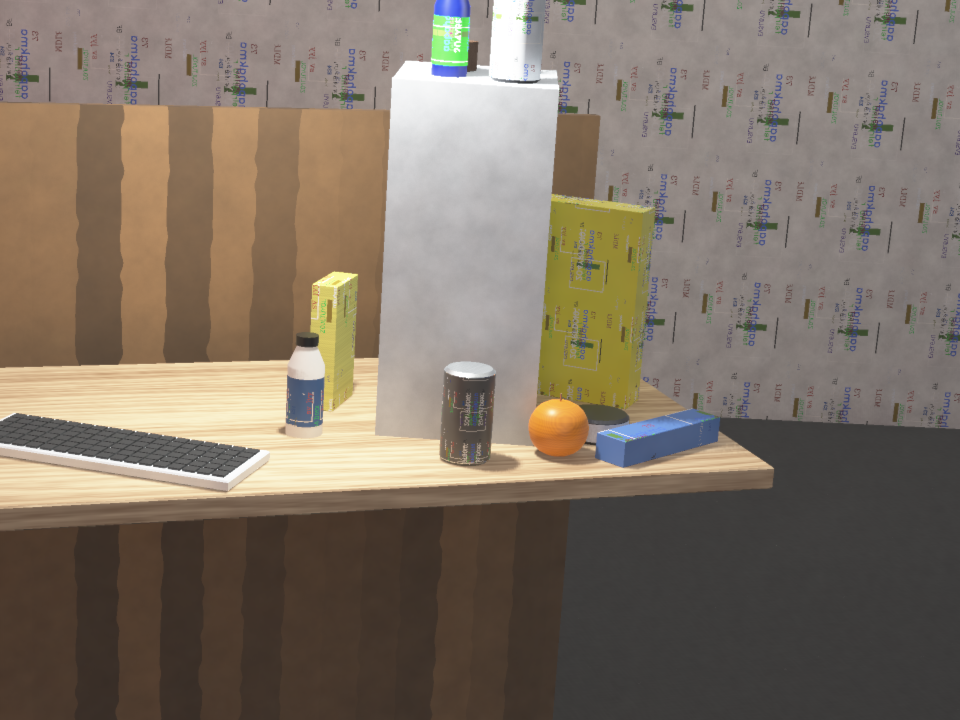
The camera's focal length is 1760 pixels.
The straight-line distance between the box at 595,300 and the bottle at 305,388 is 1.5 feet.
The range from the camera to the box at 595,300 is 8.2 feet.
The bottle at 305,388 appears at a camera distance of 7.5 feet.
